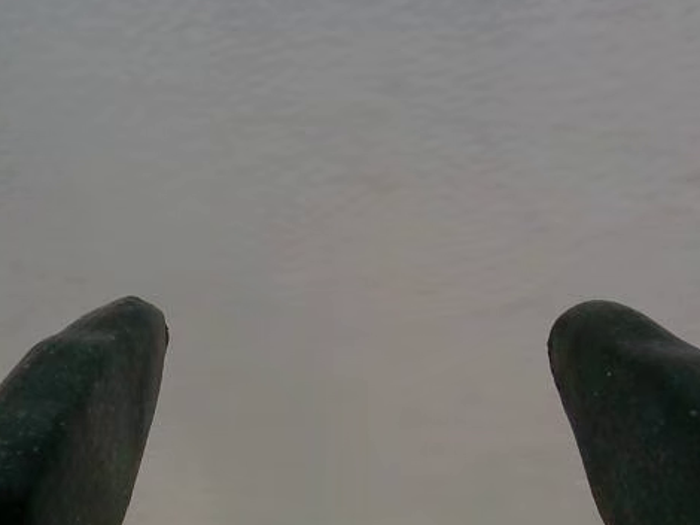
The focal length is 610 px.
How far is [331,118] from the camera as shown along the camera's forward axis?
215mm

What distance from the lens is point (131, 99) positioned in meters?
0.217

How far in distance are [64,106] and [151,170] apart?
0.127 ft

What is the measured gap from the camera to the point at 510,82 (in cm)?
20.2

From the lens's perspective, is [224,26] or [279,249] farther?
[279,249]

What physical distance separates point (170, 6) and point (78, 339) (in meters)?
0.154

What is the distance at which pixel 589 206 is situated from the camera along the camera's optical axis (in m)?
0.226

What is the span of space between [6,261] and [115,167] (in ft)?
0.289

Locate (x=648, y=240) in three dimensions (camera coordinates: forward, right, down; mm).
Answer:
(233, 111, -8)

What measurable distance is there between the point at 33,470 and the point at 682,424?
70mm

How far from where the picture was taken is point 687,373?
2.94 inches

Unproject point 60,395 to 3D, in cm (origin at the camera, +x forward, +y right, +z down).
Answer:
(6.4, -3.2, 1.5)

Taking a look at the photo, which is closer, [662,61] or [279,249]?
[662,61]

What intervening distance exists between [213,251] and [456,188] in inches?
4.12

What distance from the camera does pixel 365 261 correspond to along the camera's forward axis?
0.252m

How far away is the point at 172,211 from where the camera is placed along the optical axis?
0.805ft

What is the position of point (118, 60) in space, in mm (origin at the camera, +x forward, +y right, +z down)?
(208, -82, -71)

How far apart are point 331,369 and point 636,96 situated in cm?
17.2

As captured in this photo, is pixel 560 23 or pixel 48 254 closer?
pixel 560 23

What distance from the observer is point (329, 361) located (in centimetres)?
29.0

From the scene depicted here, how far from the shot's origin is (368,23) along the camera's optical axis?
0.194 meters
